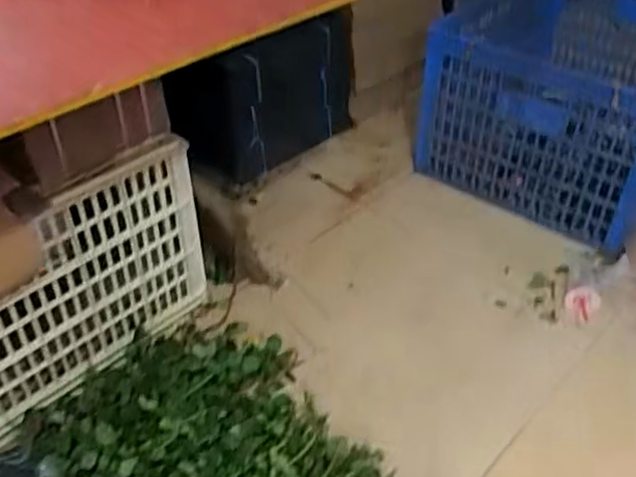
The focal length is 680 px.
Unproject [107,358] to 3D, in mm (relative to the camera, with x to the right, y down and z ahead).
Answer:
(-547, 311, 1766)

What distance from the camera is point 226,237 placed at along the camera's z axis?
6.022 feet

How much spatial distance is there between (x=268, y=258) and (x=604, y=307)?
99.1cm

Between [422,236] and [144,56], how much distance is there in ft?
3.507

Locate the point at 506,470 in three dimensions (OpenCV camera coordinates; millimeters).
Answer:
(463, 568, 1671)

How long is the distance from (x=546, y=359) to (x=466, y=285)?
298 mm

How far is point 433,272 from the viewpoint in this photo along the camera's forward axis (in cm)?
198.9

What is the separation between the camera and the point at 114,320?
68.98 inches

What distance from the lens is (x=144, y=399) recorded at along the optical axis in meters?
1.485

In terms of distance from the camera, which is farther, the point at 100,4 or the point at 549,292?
the point at 549,292

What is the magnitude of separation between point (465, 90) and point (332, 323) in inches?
34.33

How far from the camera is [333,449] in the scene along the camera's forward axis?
148.3 cm

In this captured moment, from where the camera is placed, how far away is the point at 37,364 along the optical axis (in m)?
1.619

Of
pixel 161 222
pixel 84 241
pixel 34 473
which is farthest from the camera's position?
pixel 161 222

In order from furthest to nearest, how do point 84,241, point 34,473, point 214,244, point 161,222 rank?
point 214,244 → point 161,222 → point 84,241 → point 34,473

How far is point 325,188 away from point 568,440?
114.2 cm

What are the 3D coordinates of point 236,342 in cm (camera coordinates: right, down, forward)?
(-21.2, 26.9, 175.7)

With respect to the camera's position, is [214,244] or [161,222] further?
[214,244]

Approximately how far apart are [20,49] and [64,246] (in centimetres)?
42.5

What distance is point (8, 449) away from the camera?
56.06 inches

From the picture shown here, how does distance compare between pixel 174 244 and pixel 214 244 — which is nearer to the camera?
pixel 174 244

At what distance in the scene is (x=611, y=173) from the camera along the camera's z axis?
208.3 centimetres

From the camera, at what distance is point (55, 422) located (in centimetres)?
147.6
